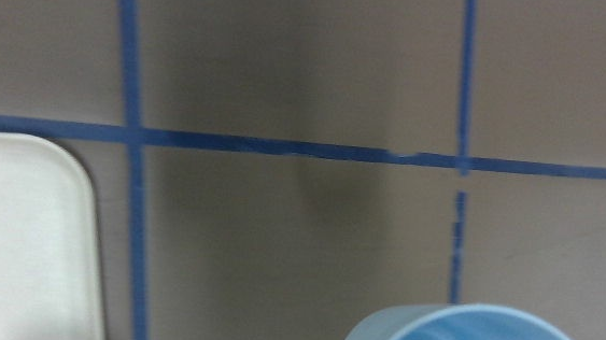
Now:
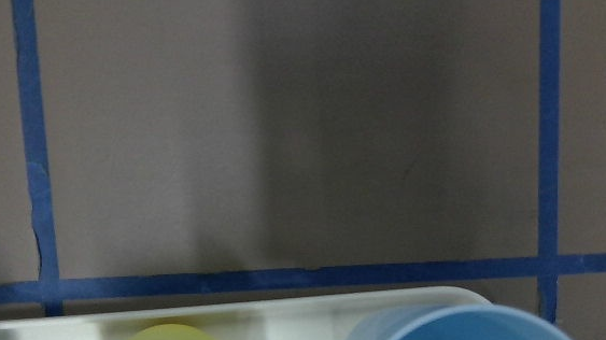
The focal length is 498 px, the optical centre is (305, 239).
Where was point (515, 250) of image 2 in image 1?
[112, 120]
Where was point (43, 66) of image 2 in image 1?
out of view
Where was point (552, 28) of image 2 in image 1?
out of view
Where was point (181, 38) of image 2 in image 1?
out of view
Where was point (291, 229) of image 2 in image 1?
out of view
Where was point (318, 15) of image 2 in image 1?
out of view
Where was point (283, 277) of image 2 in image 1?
out of view
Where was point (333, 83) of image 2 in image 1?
out of view
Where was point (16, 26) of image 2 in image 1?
out of view
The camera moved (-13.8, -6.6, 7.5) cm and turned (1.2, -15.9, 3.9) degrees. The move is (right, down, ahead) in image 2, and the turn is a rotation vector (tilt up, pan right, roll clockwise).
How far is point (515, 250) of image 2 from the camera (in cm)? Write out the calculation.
Same point in image 1: (112, 120)
Lens distortion: small
Corrected for the turn = (112, 120) rotated by (-1.2, 15.9, -3.9) degrees = (253, 146)
Disparity in x = 253 - 515 = -262 px
Pixels from centre = 253 - 305 = -52 px
Depth = (focal length × move right - pixels from centre × move ahead) / disparity = (498 × (-13.8) - (-52) × 7.5) / (-262) = (-6872.4 - (-390)) / (-262) = -6482.4 / (-262) = 24.7 cm
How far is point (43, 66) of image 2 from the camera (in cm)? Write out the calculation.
Same point in image 1: out of view, so can't triangulate
Depth ≈ 22.0 cm
